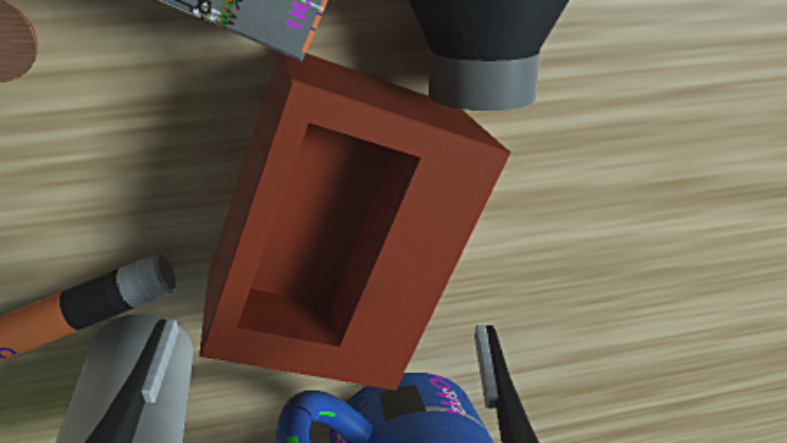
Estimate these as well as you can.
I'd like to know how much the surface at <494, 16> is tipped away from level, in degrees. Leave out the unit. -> 30
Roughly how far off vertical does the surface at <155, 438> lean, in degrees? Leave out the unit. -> 0
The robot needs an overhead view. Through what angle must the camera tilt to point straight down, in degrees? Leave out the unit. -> 30
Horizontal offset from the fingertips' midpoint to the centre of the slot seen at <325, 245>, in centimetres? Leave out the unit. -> 1.0
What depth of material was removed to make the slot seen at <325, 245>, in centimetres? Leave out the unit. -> 2.1
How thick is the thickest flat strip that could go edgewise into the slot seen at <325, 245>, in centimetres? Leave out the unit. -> 3.0
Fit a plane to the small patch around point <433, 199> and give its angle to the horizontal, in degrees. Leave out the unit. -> 0
